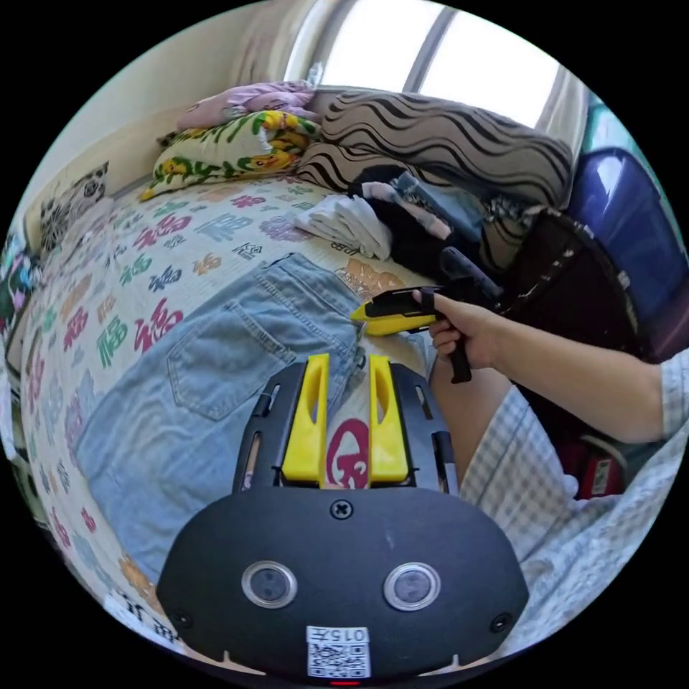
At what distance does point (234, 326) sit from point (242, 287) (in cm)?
9.4

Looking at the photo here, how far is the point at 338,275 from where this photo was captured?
17.13 inches

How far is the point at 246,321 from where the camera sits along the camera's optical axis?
1.036 ft

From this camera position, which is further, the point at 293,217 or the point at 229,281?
the point at 293,217

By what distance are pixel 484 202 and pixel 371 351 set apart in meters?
0.754

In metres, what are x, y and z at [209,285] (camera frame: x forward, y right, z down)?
(0.351, -0.287, -0.138)

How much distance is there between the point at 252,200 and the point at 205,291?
0.520 m

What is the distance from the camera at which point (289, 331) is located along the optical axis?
0.334 meters

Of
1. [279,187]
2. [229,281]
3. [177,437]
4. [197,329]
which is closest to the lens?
[177,437]

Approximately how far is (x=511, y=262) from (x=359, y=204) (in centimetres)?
62.2

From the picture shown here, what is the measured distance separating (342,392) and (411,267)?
1.351 feet

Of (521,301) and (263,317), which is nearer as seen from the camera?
(263,317)

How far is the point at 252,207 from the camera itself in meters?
0.556

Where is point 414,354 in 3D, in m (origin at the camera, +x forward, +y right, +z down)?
(0.375, 0.130, 0.005)

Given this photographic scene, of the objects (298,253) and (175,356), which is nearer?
(175,356)

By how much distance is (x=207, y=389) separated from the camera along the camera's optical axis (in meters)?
0.256

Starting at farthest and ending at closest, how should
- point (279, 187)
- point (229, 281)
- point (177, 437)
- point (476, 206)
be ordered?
point (279, 187) > point (476, 206) > point (229, 281) > point (177, 437)

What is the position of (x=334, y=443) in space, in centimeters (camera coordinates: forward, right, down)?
(26.9, -1.7, 13.1)

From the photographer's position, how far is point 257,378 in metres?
0.287

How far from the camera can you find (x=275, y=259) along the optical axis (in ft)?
1.390

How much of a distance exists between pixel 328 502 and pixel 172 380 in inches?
13.22

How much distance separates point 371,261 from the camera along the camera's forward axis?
49.8 cm

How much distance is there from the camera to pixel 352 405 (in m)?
0.300
